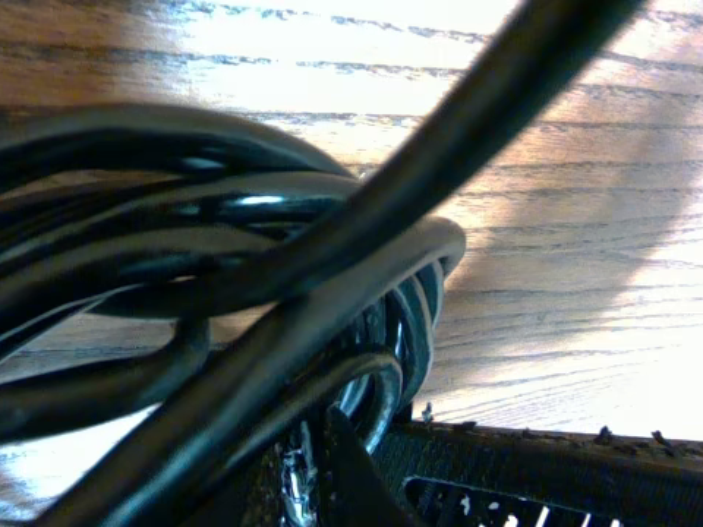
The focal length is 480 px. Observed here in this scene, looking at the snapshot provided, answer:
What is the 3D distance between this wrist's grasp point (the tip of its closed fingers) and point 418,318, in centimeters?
3.4

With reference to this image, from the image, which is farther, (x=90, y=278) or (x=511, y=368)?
(x=511, y=368)

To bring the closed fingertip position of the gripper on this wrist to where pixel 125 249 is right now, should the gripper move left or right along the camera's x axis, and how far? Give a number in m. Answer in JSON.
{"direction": "left", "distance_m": 0.021}

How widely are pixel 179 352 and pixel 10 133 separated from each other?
0.039m

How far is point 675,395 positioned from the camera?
0.235 m

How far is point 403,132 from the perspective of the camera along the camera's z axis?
8.4 centimetres

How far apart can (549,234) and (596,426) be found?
0.123 m

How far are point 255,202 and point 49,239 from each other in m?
0.029

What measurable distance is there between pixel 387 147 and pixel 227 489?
60 millimetres

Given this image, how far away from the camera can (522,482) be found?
0.095 meters

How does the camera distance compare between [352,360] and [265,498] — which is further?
[352,360]

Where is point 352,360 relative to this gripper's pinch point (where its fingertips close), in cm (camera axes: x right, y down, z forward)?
(1.0, -1.5, 0.1)

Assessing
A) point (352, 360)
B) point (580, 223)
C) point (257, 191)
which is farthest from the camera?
point (580, 223)

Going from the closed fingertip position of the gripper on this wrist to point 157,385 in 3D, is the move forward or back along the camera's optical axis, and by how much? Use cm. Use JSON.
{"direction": "back", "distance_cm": 2.1}

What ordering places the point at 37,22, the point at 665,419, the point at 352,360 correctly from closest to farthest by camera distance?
the point at 37,22 → the point at 352,360 → the point at 665,419

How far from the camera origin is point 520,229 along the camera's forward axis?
11.4 centimetres

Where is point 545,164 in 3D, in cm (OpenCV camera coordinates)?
(4.2, -2.1, 10.7)

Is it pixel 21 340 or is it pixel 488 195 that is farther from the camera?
pixel 488 195

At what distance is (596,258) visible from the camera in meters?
0.138

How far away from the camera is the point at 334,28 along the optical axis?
69mm

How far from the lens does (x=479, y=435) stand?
103 mm

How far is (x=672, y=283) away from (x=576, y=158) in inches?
3.47

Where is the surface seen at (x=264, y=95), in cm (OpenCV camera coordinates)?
(-1.3, -2.5, 6.9)

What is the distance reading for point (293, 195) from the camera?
2.93 inches

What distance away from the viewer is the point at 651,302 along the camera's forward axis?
0.556ft

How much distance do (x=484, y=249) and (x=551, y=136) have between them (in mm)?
27

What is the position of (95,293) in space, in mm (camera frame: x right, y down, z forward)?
(-35, 4, 63)
